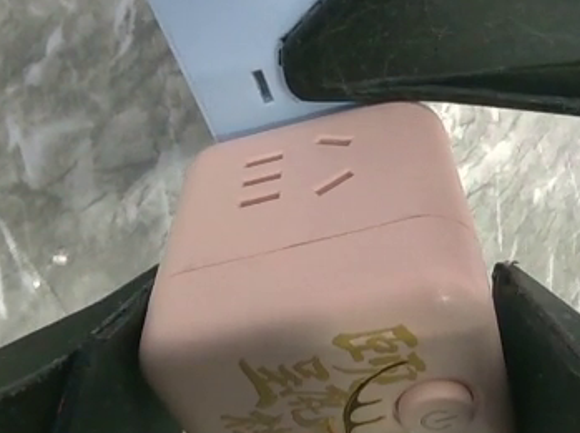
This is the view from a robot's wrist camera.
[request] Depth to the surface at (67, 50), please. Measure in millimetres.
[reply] Looks like 201mm.
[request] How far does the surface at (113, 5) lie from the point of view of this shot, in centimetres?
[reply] Roughly 20.6cm from the viewpoint.
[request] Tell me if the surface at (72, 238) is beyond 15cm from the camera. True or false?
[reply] True
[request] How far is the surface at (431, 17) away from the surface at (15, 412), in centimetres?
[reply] Around 9.2cm.
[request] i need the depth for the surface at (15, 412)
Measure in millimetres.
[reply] Its depth is about 77mm.
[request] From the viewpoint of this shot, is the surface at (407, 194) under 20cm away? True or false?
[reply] True
